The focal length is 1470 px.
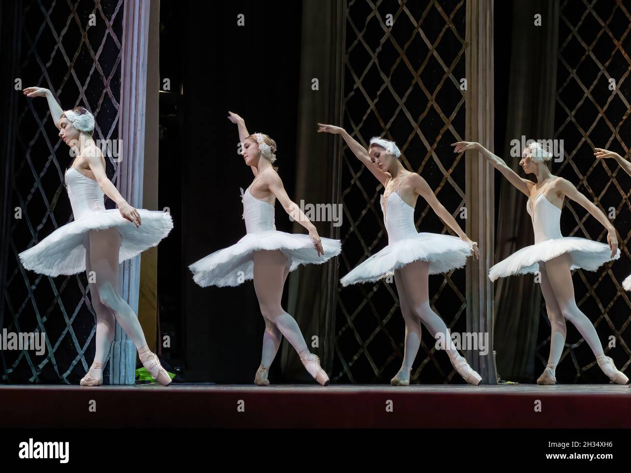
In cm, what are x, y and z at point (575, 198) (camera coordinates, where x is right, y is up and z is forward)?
(150, 22, 845)

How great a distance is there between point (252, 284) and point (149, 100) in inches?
57.1

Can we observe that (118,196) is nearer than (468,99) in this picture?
Yes

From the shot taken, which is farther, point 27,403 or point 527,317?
point 527,317

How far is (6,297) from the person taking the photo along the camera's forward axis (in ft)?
33.0

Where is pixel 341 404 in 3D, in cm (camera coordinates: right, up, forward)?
(11, -71, 624)

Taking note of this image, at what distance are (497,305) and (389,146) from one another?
89.4 inches

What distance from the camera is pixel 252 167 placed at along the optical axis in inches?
328

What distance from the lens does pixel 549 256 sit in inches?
322

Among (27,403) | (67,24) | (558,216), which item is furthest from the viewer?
(67,24)

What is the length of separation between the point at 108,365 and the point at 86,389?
288 cm

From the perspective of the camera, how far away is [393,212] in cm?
801

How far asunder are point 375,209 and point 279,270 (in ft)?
8.12

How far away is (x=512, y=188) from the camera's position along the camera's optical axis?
400 inches

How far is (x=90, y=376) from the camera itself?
7.40 meters

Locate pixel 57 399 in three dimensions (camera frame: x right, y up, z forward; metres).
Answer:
(-1.14, -0.72, 6.50)

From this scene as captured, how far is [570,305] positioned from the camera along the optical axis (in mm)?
8297

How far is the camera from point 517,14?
10320 millimetres

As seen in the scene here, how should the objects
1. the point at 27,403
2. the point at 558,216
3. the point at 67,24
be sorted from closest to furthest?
the point at 27,403, the point at 558,216, the point at 67,24

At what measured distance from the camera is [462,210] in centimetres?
995

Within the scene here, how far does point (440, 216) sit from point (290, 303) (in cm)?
215

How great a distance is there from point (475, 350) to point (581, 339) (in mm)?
1056

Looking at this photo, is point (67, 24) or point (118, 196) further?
point (67, 24)
